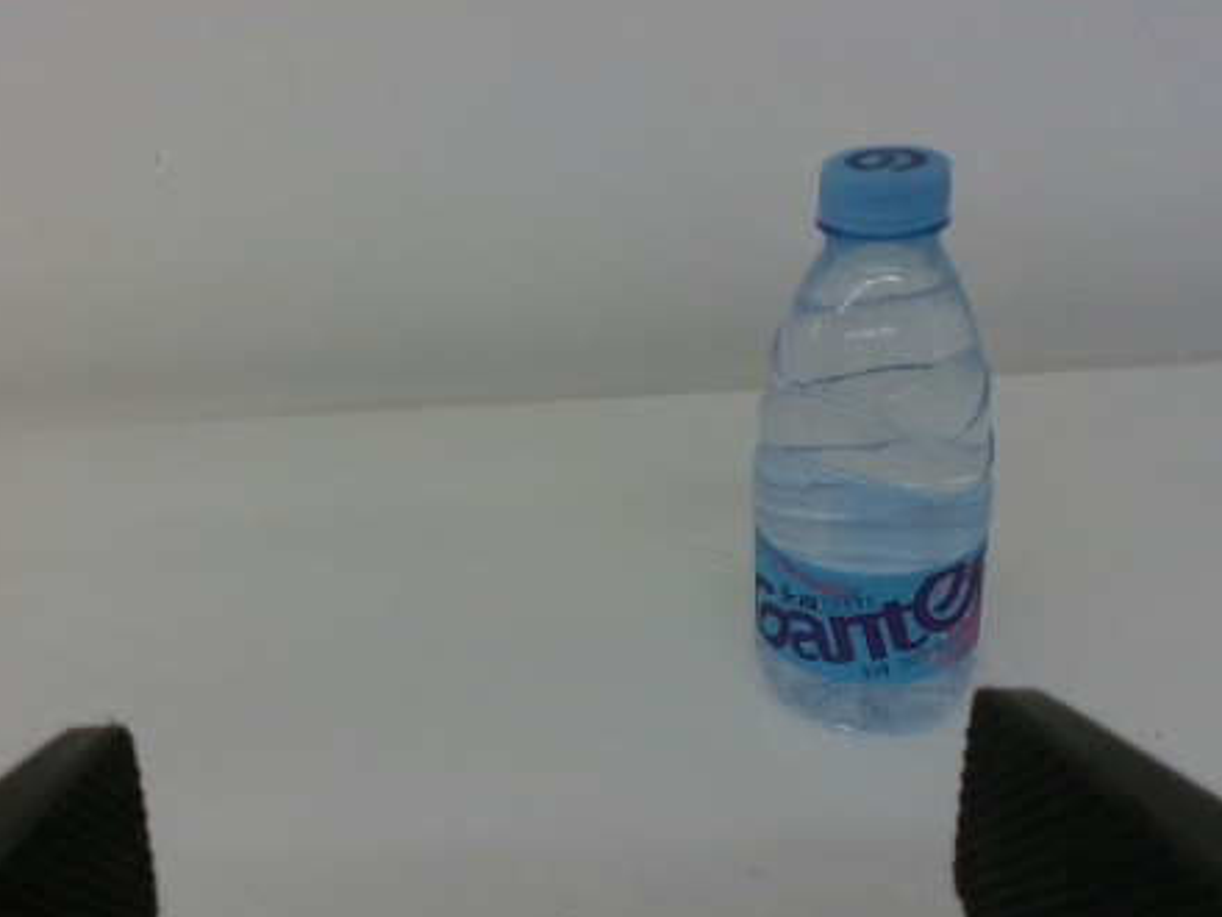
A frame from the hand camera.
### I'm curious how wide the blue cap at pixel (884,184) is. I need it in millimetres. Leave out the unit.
30

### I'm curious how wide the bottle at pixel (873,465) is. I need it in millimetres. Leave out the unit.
60

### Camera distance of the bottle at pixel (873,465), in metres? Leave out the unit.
0.327

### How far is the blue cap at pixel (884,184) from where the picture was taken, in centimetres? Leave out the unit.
30.4

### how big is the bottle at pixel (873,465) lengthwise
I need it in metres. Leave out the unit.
0.159

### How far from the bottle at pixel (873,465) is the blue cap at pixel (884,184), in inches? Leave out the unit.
2.8

